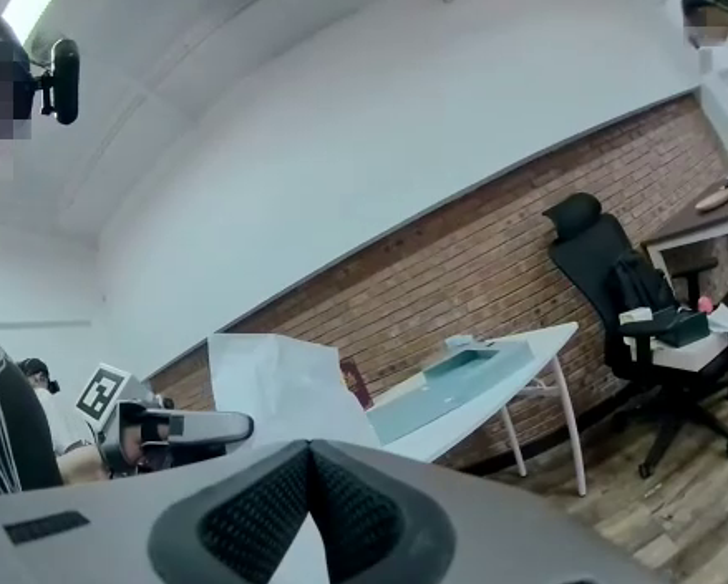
what depth is the surface at [375, 367] at 132 cm
Let me know the depth of the surface at [514, 133]. 115 cm
What's the camera depth reading for the surface at [523, 196]? 125 cm
Using depth, how far is the surface at [514, 133] from the surface at [375, 367]? 144 cm
Can you tell how far the surface at [216, 231] is from the camera? 139 cm
Is the surface at [324, 173] less than 90 cm out from the lens? no
